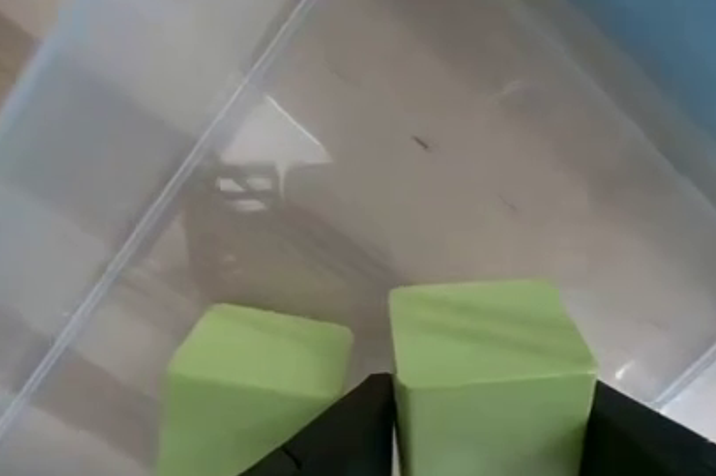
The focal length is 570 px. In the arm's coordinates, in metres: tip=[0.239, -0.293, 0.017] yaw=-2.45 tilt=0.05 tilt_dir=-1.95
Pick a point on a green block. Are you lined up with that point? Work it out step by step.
Green block: pixel (491, 411)
Where the gripper would land: (484, 395)
Offset right in the picture ~ -0.003 m
Offset up in the picture ~ 0.009 m (measured parallel to the ground, though from here the point appears below the landing spot)
Picture right, in the arm's axes = (cos(yaw), sin(yaw)) = (cos(-2.45), sin(-2.45)) = (-0.770, -0.638)
Picture up, in the arm's axes = (-sin(yaw), cos(yaw)) = (0.638, -0.770)
Move = offset right * picture right + offset up * picture up = -0.003 * (-0.770, -0.638) + 0.009 * (0.638, -0.770) = (0.008, -0.005) m
Goal = tip + move = (0.239, -0.293) + (0.008, -0.005) = (0.247, -0.298) m
Distance to move = sqrt(0.008**2 + (-0.005)**2) = 0.009 m
Lined up (within 0.02 m)? 0.009 < 0.02, so yes
